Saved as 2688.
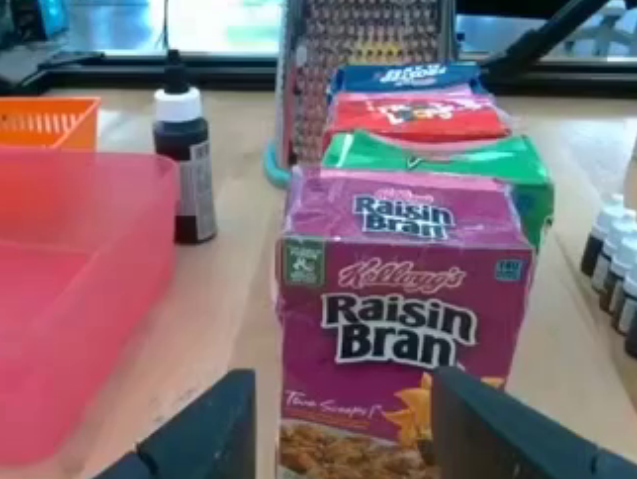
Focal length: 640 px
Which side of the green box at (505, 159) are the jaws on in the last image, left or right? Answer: left
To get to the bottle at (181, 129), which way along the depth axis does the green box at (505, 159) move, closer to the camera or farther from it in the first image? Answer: farther
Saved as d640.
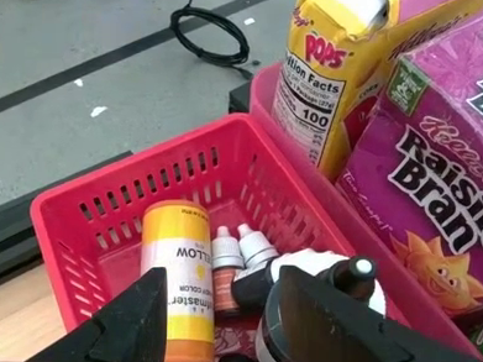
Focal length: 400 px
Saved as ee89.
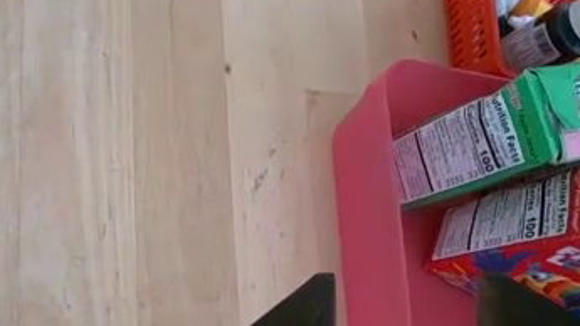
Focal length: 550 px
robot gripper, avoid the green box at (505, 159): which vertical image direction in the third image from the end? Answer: down
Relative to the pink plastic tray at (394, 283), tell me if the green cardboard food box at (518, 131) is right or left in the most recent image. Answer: right
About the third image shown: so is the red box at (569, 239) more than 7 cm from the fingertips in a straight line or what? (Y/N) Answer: Y
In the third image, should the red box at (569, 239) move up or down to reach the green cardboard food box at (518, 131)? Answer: up
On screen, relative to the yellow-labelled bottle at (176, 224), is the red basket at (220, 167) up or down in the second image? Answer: up
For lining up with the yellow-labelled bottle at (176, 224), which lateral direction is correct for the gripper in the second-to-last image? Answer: left
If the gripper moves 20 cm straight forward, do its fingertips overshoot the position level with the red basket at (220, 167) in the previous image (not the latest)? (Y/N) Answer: Y
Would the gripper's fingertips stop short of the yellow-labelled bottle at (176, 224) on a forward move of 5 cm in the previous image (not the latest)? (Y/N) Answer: Y
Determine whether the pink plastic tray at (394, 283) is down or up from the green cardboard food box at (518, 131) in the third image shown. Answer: down
